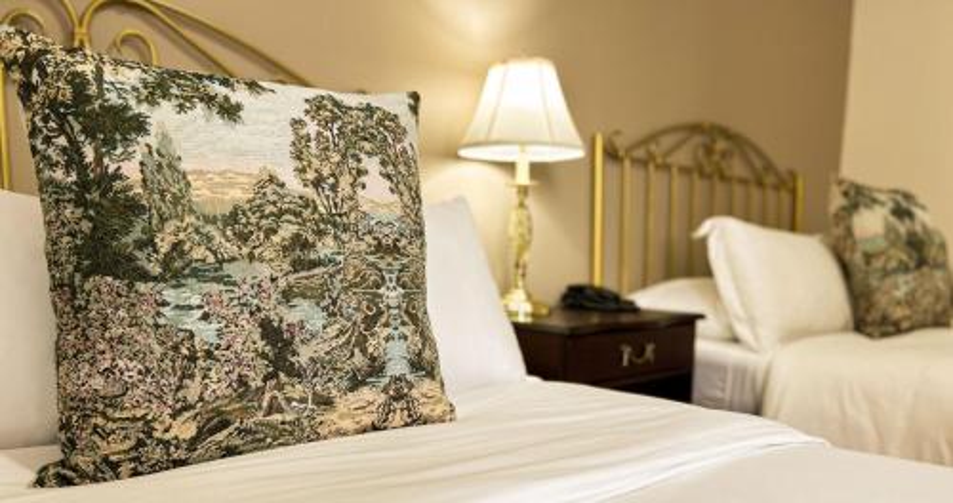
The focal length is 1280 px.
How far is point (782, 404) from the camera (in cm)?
334.2
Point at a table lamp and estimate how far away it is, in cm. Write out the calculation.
Location: (521, 141)
Opposite edges: (521, 319), (523, 58)
Apparent size = √((523 − 521)² + (319 − 58)²) = 261 px
Physical size ≈ 66.5 cm
Distance = focal length × physical size ÷ apparent size = 1280 × 66.5 ÷ 261 = 326.1 cm
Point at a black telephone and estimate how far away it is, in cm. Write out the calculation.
Location: (595, 298)
Opposite edges: (563, 294), (637, 307)
Apparent size = √((637 − 563)² + (307 − 294)²) = 75 px
Physical size ≈ 20.7 cm
Distance = focal length × physical size ÷ apparent size = 1280 × 20.7 ÷ 75 = 353.3 cm
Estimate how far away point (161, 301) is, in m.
2.11
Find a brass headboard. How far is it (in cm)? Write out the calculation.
Location: (681, 197)
Opposite edges: (591, 223), (795, 172)
Apparent size = √((795 − 591)² + (223 − 172)²) = 210 px
Physical size ≈ 68.2 cm
Distance = focal length × physical size ÷ apparent size = 1280 × 68.2 ÷ 210 = 415.7 cm
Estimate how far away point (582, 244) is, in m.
3.77
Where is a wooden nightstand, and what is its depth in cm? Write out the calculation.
Location: (614, 349)
Opposite edges: (519, 340), (694, 357)
Apparent size = √((694 − 519)² + (357 − 340)²) = 176 px
Physical size ≈ 44.7 cm
Distance = focal length × physical size ÷ apparent size = 1280 × 44.7 ÷ 176 = 325.1 cm
